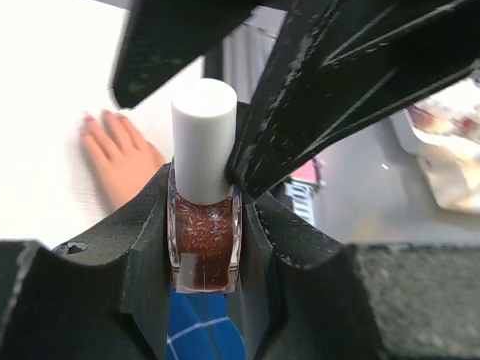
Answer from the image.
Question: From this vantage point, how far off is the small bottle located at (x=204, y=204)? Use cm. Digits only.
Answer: 10.9

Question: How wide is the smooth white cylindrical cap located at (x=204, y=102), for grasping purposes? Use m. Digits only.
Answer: 0.015

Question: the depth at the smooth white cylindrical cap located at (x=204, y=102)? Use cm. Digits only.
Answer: 9.1

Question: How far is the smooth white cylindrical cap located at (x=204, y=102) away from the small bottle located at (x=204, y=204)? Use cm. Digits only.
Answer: 3.2

